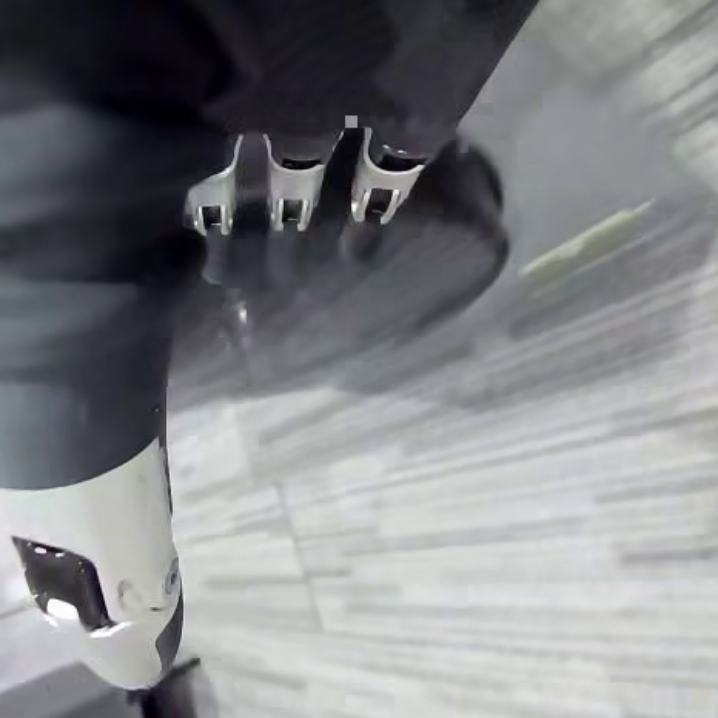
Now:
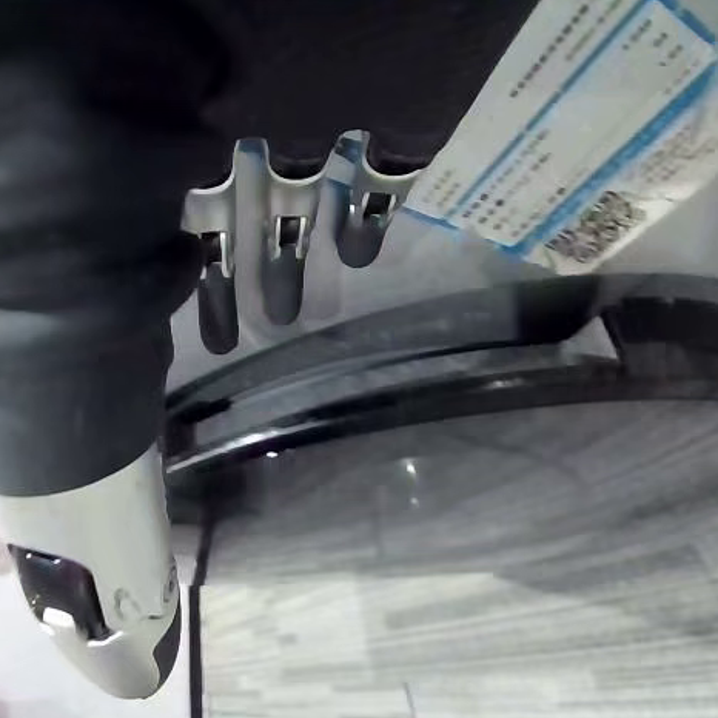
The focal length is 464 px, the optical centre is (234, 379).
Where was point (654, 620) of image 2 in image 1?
[441, 401]
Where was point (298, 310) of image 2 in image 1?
hidden
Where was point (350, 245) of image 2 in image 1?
hidden
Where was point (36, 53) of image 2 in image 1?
on the gripper
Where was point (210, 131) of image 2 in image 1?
on the gripper
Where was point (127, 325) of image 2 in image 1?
on the gripper
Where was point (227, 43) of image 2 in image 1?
on the gripper
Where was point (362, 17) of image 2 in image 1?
on the gripper
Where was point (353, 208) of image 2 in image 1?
on the gripper
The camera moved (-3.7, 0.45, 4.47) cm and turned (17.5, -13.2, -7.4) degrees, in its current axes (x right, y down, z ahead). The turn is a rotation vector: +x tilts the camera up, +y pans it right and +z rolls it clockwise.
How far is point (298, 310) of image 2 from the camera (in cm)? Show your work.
Same point in image 1: hidden, so can't triangulate
Estimated depth ≈ 16.8 cm
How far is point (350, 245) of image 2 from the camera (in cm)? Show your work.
Same point in image 1: hidden, so can't triangulate
Estimated depth ≈ 14.7 cm
